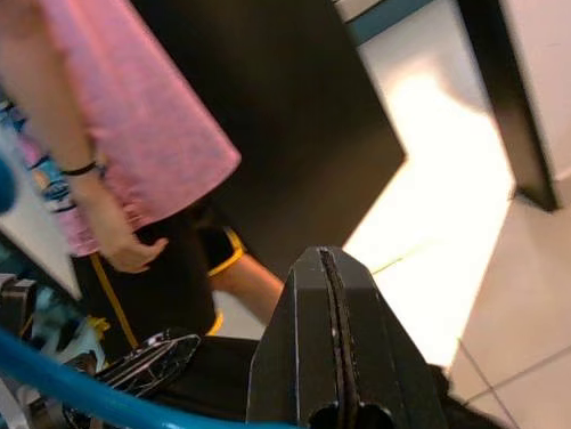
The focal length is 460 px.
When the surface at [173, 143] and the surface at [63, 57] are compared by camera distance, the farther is the surface at [173, 143].
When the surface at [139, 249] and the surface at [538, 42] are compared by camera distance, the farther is the surface at [538, 42].
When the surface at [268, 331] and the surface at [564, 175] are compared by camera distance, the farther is the surface at [564, 175].
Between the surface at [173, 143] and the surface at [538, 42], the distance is 78.3 centimeters.
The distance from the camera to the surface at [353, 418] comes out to 6.7 centimeters.
